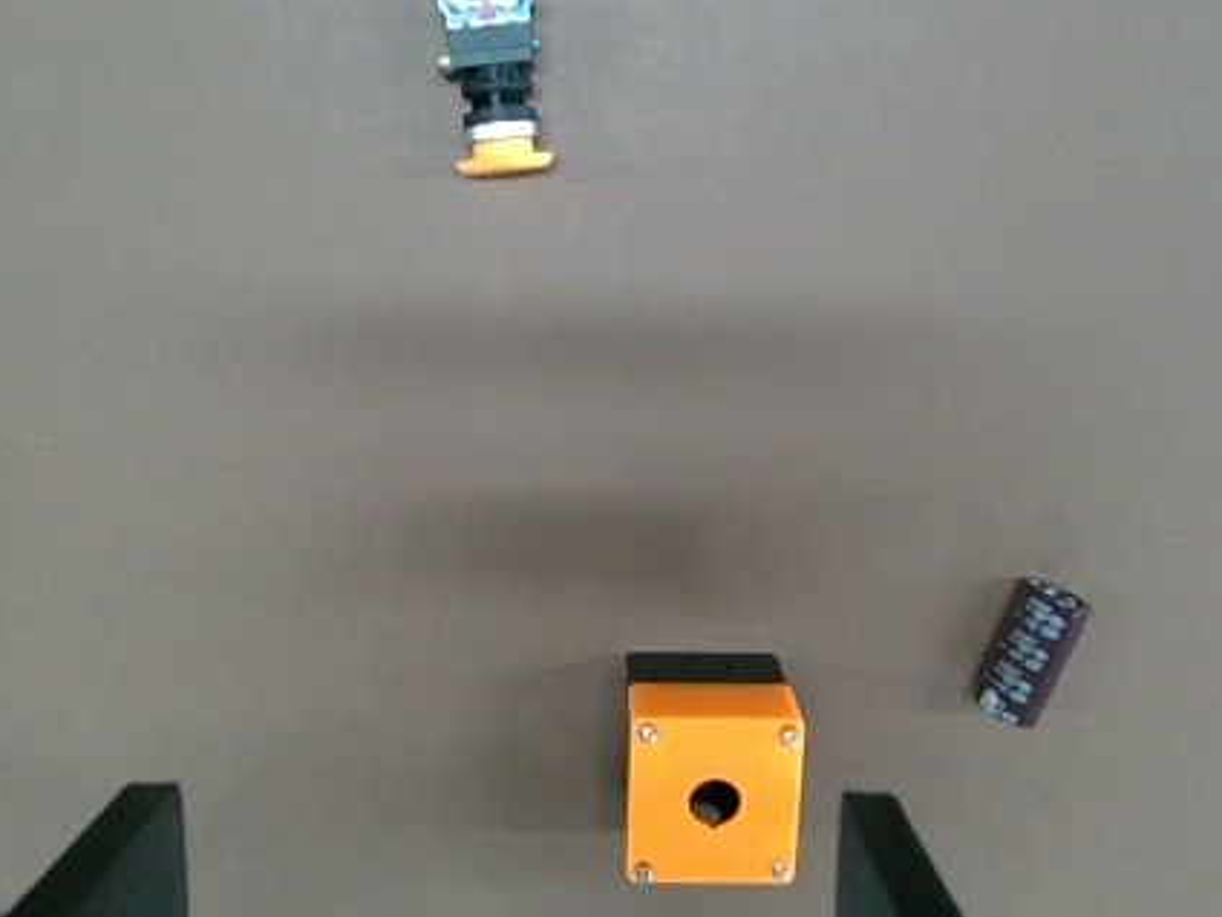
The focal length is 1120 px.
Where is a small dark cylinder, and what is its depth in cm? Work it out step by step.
Position in the image: (1038, 647)
Edges: (995, 716), (1059, 587)
Span in the image = √((1059 - 995)² + (716 - 587)²) = 144 px
True span ≈ 6.6 cm
Distance from the camera = focal length × true span / span in the image = 1120 × 6.6 / 144 = 51.3 cm
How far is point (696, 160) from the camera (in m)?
0.465
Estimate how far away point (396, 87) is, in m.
0.456
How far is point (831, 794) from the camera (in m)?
0.535
